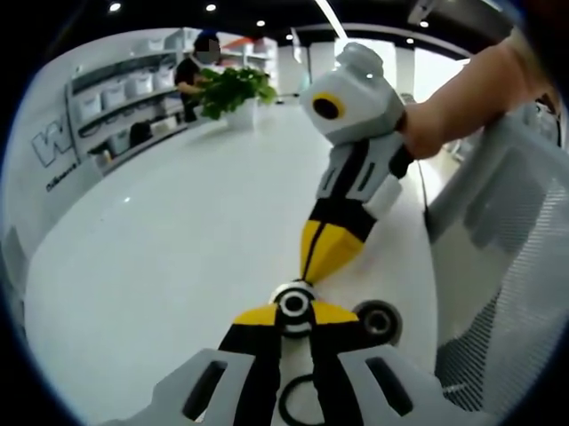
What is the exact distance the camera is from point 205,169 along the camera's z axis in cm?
39.2

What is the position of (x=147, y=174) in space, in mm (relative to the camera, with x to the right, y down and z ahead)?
(-440, -136, 445)

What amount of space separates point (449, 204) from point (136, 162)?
103.4 centimetres

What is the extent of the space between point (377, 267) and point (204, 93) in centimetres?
79.3

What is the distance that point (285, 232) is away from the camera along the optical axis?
21.4 cm

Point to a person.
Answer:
(188,74)

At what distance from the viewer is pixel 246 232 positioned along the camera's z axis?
0.22 m

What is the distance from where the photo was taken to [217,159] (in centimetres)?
43.2

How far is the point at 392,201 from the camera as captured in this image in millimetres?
119

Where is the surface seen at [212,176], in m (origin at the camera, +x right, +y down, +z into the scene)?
(-0.159, -0.086, 0.355)

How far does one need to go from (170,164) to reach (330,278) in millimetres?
549

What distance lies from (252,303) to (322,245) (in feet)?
0.25

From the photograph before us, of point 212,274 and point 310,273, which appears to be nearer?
point 310,273

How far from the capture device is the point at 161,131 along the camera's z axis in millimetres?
1713

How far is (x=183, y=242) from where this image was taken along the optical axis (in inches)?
8.21

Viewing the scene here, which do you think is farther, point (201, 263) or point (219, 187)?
point (219, 187)

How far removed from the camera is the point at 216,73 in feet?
1.88

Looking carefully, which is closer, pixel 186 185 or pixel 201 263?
pixel 201 263
